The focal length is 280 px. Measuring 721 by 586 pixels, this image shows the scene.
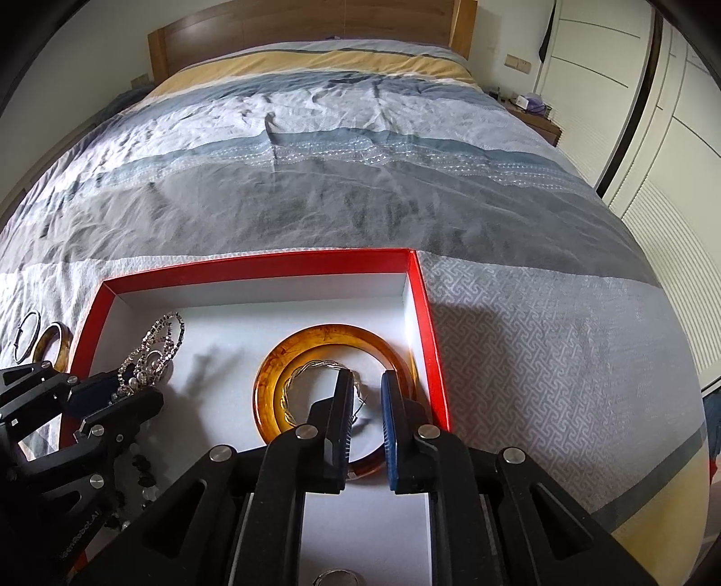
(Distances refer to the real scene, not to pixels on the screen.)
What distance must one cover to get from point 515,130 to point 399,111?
24.4cm

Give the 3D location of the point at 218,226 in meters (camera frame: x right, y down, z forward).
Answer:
(-0.120, -0.065, 0.195)

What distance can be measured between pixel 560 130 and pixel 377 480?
1.671 meters

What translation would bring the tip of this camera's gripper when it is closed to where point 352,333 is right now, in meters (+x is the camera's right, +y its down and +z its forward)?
(-0.008, -0.024, 0.008)

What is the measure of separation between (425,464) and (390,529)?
0.205ft

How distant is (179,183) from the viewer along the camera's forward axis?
0.802ft

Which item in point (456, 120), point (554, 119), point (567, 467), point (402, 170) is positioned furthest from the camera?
point (554, 119)

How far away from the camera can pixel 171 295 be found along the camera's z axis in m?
0.137

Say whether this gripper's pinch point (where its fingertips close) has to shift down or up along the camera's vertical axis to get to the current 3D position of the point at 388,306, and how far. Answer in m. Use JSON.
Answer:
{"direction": "up", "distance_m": 0.037}

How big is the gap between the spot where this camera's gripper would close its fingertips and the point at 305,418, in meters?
0.035

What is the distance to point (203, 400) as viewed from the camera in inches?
4.85

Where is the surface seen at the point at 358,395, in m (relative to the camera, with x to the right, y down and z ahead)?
(-0.004, 0.042, 0.129)

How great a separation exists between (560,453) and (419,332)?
109 millimetres

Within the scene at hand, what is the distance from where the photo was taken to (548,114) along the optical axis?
1.006m

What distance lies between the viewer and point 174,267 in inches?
4.79

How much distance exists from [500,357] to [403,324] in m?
0.058

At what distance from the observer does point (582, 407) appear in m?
0.123

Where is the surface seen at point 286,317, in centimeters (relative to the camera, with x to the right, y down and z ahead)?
(-4.4, 0.6, 14.8)

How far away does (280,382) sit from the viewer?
127 mm

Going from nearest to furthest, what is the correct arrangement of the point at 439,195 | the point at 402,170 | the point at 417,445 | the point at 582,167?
the point at 417,445
the point at 439,195
the point at 402,170
the point at 582,167

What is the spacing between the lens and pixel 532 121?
976mm

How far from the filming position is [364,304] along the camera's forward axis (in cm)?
15.3

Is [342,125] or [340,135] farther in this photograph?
[342,125]

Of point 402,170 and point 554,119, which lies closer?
point 402,170

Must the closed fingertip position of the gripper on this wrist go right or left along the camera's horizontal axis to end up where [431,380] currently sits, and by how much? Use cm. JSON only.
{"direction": "right", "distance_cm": 2.5}

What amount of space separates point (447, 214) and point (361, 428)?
0.173m

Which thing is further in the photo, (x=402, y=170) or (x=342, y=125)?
(x=342, y=125)
